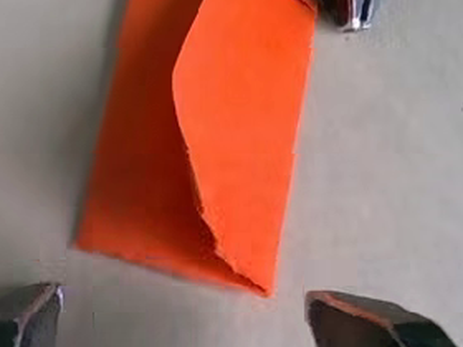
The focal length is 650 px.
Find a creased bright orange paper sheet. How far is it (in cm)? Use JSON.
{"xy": [224, 157], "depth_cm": 12.4}
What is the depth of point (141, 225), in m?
0.118
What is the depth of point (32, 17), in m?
0.127
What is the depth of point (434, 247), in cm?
13.7
